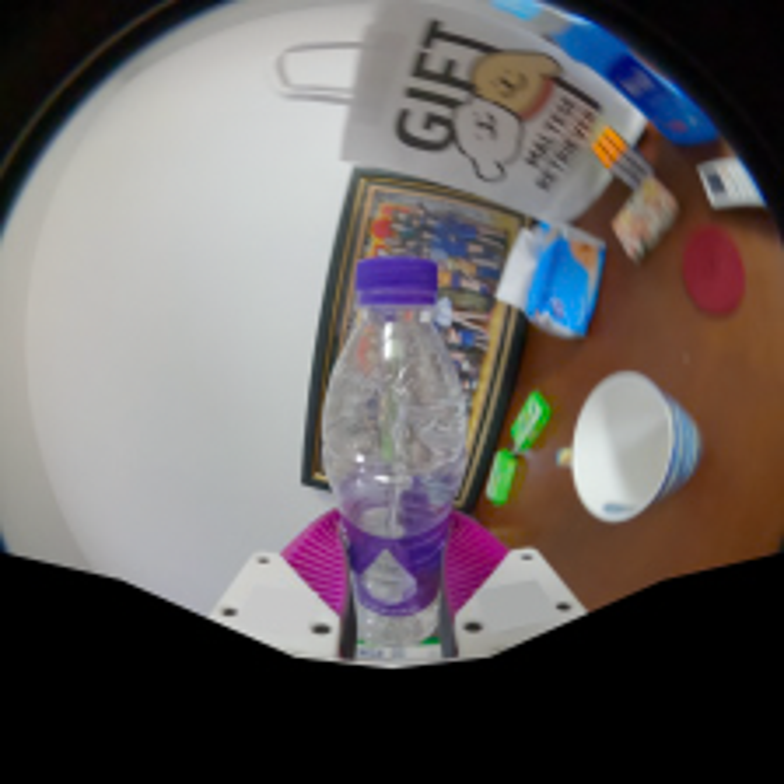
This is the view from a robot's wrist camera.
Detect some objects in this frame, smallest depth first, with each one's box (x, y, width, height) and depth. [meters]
blue snack packet: [497, 224, 109, 116], 0.311 m
green candy wrapper: [511, 392, 42, 63], 0.396 m
green candy wrapper: [486, 448, 32, 60], 0.452 m
framed group photo: [301, 168, 231, 343], 0.454 m

